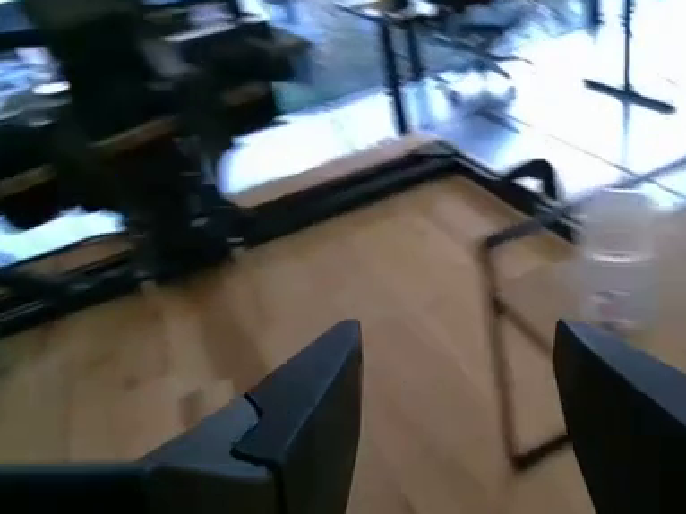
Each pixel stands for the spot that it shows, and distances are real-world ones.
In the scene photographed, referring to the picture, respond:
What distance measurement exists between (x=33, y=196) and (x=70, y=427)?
0.243 metres

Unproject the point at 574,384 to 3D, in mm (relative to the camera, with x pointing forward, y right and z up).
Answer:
(92, 38, -21)

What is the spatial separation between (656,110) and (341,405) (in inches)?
129.56

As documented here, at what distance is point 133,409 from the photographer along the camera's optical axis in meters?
0.530

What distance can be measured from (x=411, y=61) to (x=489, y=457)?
12.029 feet

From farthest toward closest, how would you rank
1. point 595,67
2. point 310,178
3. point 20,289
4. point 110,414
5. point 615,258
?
point 595,67 → point 310,178 → point 20,289 → point 110,414 → point 615,258

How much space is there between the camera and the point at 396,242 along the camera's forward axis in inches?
26.23

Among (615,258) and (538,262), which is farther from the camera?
(538,262)

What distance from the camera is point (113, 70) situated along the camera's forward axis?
37.2 cm

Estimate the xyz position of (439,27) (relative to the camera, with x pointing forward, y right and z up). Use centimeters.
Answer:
(353.4, 60.4, 143.0)

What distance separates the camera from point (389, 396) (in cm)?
46.6

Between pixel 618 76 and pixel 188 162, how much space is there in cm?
347.3

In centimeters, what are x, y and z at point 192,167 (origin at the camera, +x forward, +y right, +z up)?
(38.2, -9.4, 5.7)

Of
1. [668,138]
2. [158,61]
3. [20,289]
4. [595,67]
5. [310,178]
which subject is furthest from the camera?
[595,67]

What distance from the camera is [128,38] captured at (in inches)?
14.51

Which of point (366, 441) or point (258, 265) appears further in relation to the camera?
point (258, 265)

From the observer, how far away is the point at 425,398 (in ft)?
1.498

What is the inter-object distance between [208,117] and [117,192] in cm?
7.5

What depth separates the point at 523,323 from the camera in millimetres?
289

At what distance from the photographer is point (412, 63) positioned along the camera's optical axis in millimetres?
3766

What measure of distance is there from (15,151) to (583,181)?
237.2 cm

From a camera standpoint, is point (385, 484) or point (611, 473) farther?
point (385, 484)

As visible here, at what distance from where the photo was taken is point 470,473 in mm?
389
